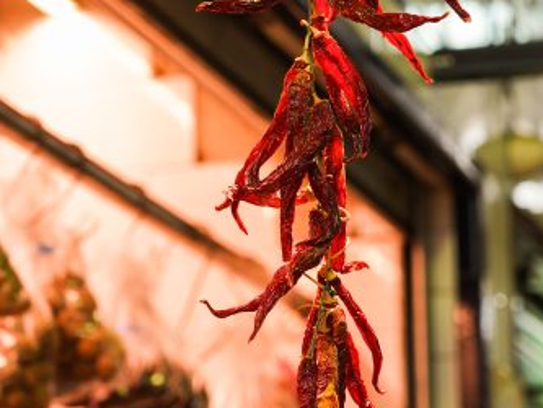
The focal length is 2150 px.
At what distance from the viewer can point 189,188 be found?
488 cm

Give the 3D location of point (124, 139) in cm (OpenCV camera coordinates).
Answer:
(-33, -15, 489)

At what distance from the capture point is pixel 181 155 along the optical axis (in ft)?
15.8

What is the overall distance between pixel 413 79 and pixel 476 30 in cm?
69

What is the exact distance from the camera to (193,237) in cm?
418

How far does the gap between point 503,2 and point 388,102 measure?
1.64 meters

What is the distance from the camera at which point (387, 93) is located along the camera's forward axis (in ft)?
15.0

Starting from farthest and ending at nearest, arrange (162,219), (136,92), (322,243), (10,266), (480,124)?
(480,124)
(136,92)
(162,219)
(10,266)
(322,243)

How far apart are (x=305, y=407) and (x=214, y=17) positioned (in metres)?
2.61

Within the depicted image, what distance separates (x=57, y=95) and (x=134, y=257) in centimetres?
94

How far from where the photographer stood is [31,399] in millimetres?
3301

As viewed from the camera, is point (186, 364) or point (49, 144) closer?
point (49, 144)

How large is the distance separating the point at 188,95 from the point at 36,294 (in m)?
1.32

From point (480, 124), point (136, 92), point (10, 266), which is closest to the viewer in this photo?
point (10, 266)

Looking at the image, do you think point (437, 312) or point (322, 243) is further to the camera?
point (437, 312)

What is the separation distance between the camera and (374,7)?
1.57 meters

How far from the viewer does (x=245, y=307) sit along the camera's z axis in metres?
1.46

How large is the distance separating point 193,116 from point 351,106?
3.20m

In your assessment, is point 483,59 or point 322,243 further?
point 483,59

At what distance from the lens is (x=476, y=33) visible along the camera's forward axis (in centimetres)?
564

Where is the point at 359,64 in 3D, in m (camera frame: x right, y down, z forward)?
(0.18, -0.28, 4.30)

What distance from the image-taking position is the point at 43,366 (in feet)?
11.0

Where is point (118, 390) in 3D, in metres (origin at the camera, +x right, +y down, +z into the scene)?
(-0.26, 0.32, 3.66)
